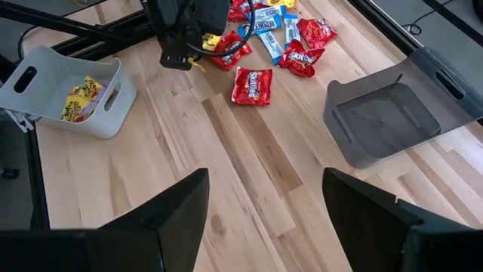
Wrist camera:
### am i left of the bin located at x=393, y=109
Write 1 for yes and 0 for no.
1

### Tell the distance of the fingers tips to the packet located at x=250, y=94.
37.0 centimetres.

### Would the gripper still be short of the bin located at x=393, y=109 after advancing 21 centimetres in the direction it points? Write 1 for yes and 0 for no.
1

